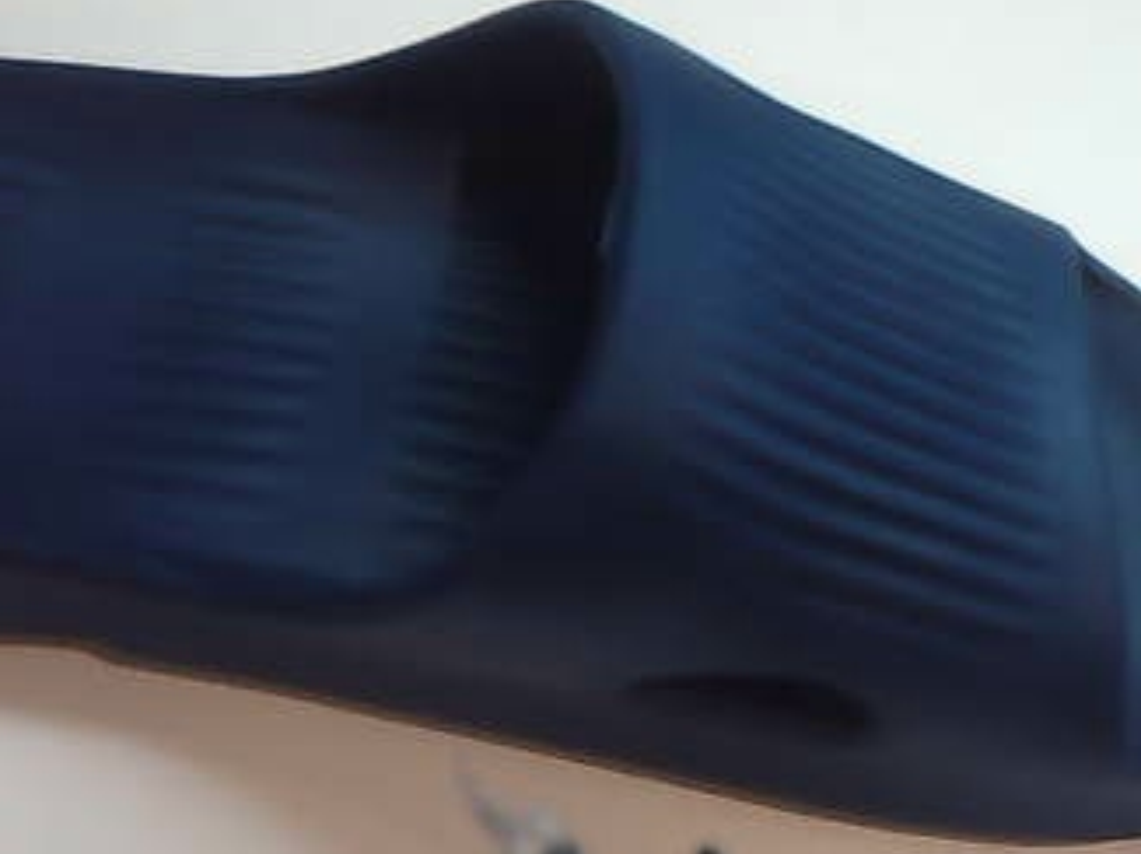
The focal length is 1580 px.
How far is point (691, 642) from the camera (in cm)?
22.0
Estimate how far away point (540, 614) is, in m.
0.21
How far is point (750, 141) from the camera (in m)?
0.23
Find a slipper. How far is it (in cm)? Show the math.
Location: (498, 376)
Edge pixels: (426, 716), (571, 6)
Span in the image = √((571 - 426)² + (716 - 6)²) = 725 px
True span ≈ 10.8 cm
Distance = focal length · true span / span in the image = 1580 · 10.8 / 725 = 23.5 cm
